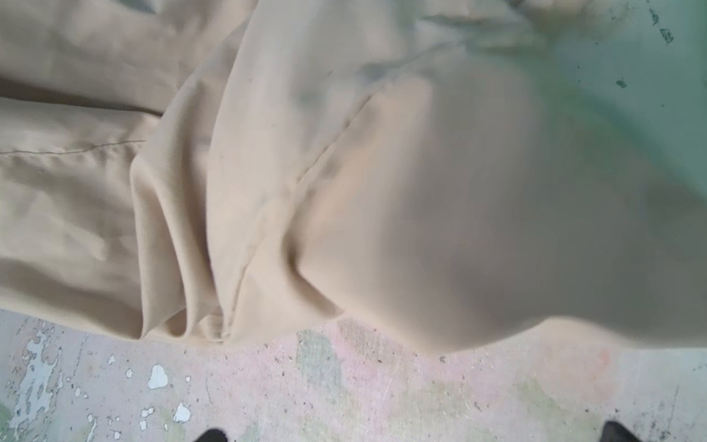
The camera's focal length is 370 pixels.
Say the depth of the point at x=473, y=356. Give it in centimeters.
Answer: about 21.5cm
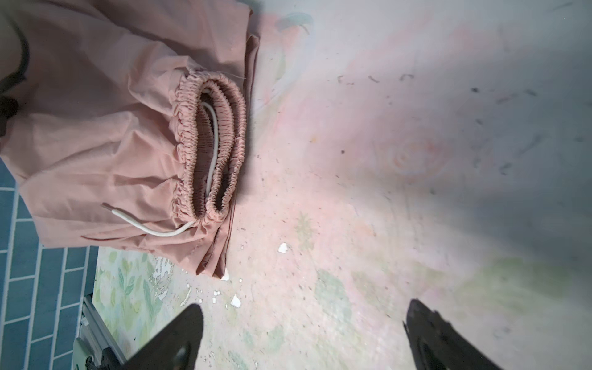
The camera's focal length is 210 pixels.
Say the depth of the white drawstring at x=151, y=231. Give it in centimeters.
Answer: about 21.8cm
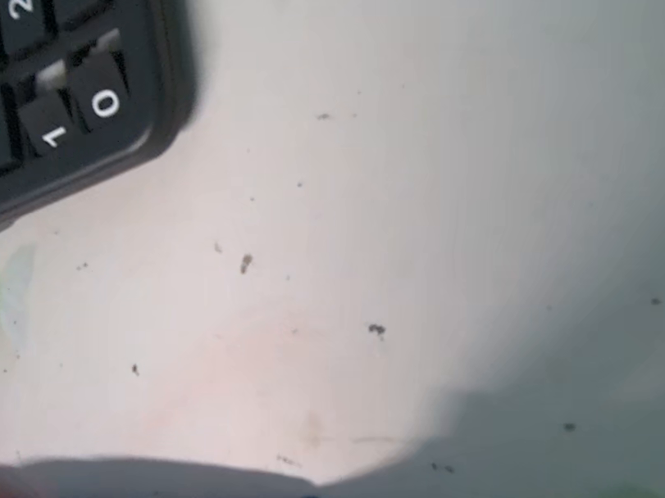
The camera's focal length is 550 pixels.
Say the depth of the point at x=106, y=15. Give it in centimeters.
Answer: about 11.7cm
